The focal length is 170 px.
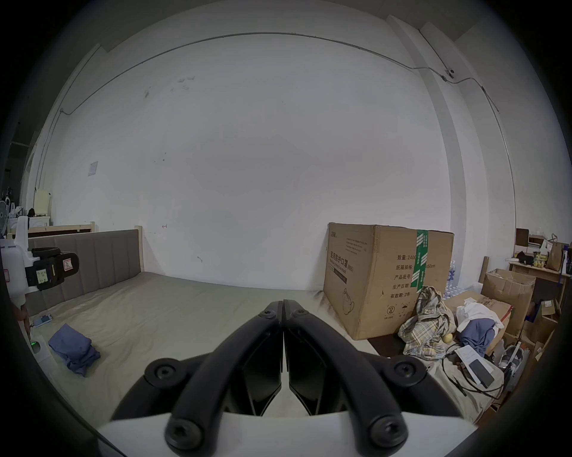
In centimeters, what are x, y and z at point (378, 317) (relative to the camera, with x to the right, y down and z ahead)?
(39.1, 37.4, 58.9)

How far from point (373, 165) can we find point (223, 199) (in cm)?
118.0

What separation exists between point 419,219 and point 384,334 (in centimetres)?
112.5

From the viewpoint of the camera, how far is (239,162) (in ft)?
3.720

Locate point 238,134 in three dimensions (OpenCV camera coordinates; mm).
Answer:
(-362, -721, 1122)

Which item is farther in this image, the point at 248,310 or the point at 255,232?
the point at 255,232

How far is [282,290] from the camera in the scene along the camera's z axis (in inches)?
45.17

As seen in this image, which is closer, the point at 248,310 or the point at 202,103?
the point at 248,310

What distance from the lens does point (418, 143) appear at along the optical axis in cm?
118.2

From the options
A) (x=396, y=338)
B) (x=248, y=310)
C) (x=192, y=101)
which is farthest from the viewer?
(x=192, y=101)

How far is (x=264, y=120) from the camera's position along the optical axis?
1.125 m

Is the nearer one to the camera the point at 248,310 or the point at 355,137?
the point at 248,310

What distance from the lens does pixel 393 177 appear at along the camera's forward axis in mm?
1185

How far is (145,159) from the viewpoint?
1.089 m

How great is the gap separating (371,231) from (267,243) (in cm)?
74.2

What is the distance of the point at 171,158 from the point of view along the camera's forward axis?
110.4 centimetres

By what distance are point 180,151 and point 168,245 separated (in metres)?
0.766

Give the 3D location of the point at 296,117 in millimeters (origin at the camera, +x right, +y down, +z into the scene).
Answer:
(83, -868, 1133)

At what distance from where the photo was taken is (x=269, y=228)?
1.168 m

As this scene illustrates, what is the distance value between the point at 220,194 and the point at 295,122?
788 mm

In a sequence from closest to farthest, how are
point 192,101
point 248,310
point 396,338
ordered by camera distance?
point 396,338 → point 248,310 → point 192,101

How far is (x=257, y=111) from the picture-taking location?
3.668 feet

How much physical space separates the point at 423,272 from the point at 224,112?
5.527 ft
